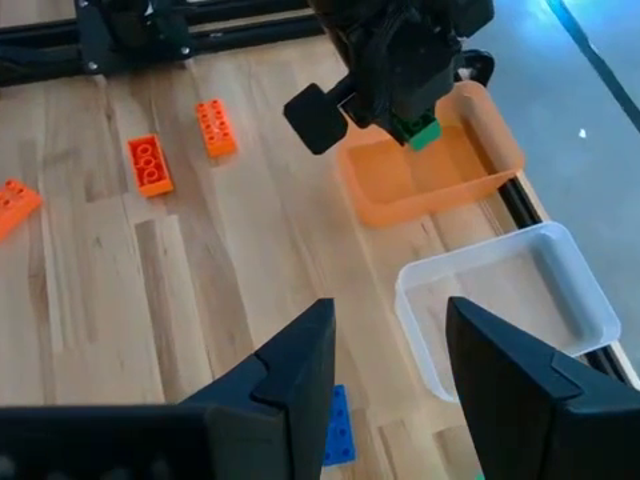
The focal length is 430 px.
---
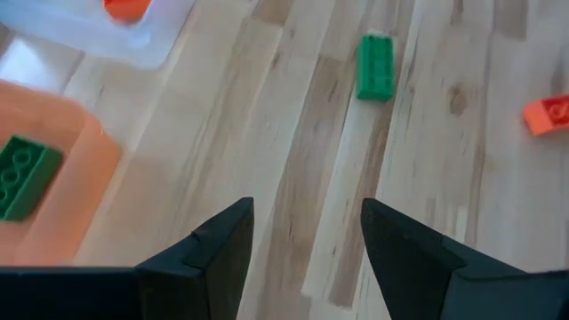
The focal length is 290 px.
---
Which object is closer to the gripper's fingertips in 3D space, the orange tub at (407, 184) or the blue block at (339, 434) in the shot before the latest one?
the blue block
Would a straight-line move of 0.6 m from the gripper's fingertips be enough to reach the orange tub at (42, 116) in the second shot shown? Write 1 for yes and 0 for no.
1
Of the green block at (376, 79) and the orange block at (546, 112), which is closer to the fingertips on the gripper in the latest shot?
the green block
